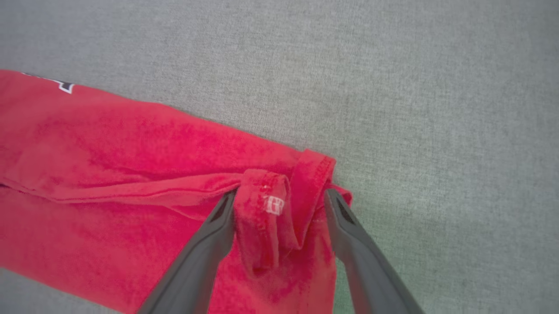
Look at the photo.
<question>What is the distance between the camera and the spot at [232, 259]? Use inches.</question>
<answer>I'd say 5.1 in.</answer>
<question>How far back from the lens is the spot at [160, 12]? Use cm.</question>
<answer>About 18.9 cm from the camera.</answer>
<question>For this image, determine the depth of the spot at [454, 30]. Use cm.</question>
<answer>16.6 cm or so.</answer>
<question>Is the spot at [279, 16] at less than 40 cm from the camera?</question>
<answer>yes</answer>
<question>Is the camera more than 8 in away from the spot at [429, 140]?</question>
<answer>no</answer>
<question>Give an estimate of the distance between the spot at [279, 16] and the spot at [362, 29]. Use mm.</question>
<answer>Just about 69 mm.</answer>
